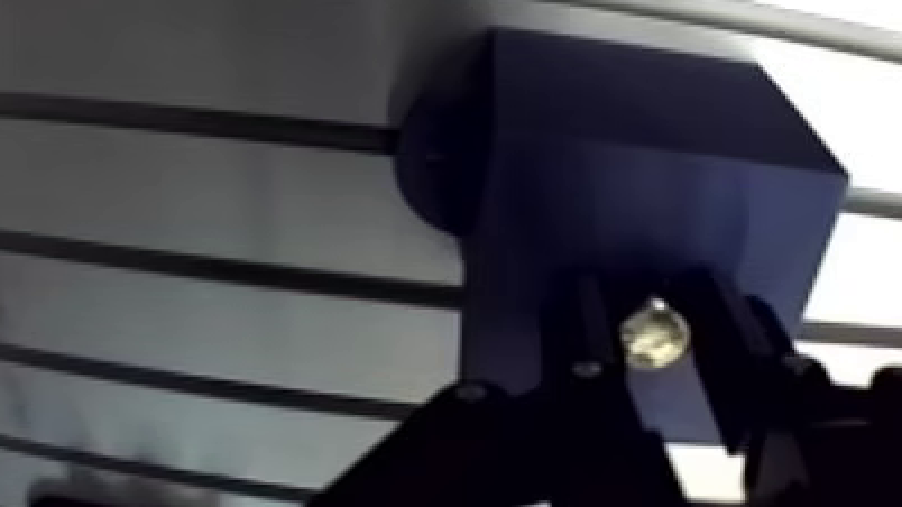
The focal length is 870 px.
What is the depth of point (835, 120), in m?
0.235
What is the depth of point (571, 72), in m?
0.197
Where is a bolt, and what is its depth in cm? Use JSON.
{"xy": [651, 328], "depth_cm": 17.4}
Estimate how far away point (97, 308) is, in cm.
26.7
